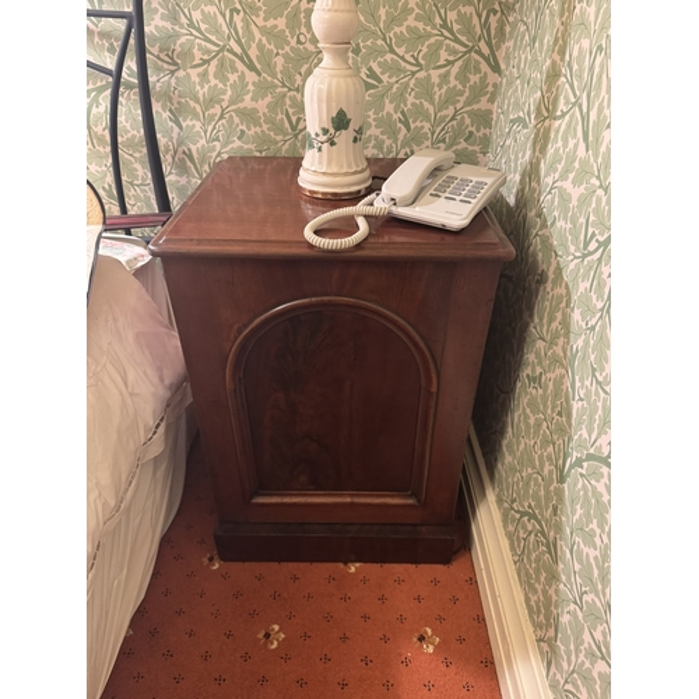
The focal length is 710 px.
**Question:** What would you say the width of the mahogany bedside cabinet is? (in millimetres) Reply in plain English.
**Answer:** About 444 mm.

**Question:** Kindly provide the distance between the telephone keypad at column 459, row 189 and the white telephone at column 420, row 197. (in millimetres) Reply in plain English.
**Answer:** Just about 60 mm.

